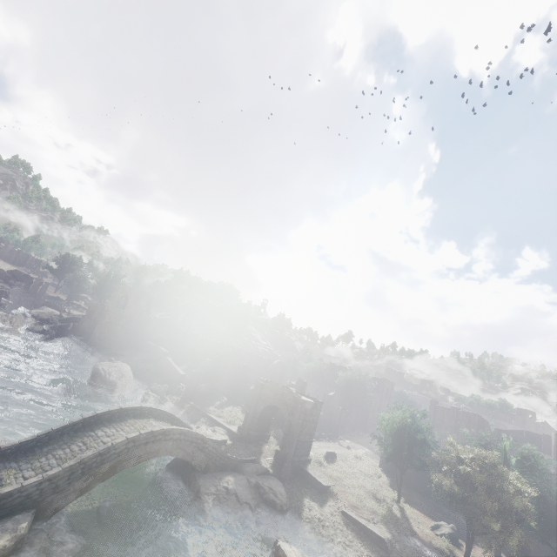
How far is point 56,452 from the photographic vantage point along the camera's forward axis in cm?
1491

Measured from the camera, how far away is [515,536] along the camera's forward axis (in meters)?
17.2

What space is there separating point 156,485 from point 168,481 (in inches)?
43.9

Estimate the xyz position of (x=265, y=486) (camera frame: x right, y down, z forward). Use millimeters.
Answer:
(-1029, 15893, 21234)

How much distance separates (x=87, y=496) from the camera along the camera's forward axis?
16641mm

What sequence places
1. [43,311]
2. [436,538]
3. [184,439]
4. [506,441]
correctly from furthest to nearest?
[43,311], [506,441], [436,538], [184,439]

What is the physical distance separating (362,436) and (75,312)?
68535 mm

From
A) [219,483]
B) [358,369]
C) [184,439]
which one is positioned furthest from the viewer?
[358,369]

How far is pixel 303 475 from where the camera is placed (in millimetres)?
25281

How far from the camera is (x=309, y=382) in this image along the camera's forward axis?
70.7m

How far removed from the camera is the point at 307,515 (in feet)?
68.6

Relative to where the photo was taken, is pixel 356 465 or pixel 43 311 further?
pixel 43 311

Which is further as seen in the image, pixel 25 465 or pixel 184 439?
pixel 184 439

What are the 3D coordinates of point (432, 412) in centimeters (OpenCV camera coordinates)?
(3630, 3159, 6544)

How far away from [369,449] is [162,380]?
35284mm

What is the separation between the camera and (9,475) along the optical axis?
43.3 feet

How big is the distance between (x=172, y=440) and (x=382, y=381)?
70905 millimetres

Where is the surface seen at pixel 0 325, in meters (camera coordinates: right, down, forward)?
(-43.81, 7.34, 43.88)

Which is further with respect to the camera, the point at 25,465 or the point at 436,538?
the point at 436,538

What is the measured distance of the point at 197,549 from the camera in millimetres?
15992

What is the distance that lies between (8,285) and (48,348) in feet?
144

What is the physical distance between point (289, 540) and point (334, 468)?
1217 cm

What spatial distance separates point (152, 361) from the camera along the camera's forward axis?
4559cm
